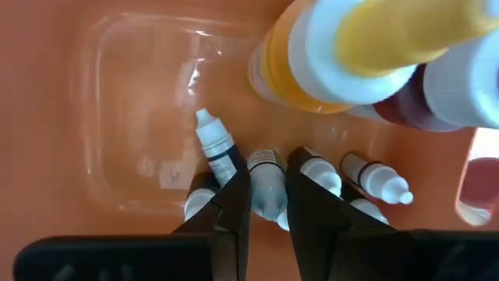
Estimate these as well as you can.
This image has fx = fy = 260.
**First claim: the yellow bottle seen at 337,57 is closer to the camera than the small bottle seen at 371,175. Second claim: the small bottle seen at 371,175 is closer to the camera than the yellow bottle seen at 337,57. Which should be rejected, the second claim or the first claim?**
the second claim

**If the camera's far clipping plane were pulled steadily inward, which of the yellow bottle seen at 337,57 or the small bottle seen at 371,175 would get clipped first?**
the small bottle

